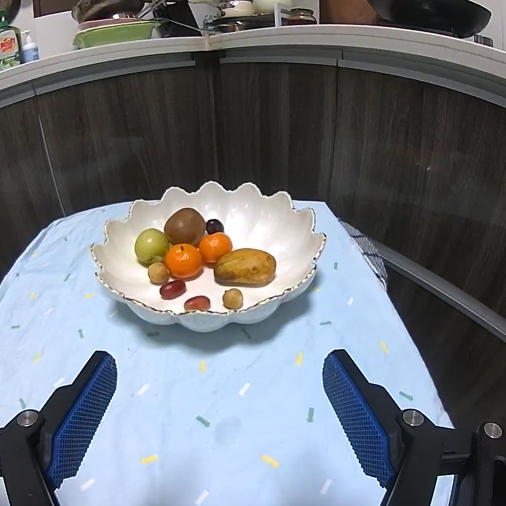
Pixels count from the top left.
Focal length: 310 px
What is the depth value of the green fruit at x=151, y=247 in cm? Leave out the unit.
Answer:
39.9
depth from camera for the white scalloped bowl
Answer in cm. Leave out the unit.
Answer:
45.8
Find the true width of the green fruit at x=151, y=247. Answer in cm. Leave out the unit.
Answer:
4.4
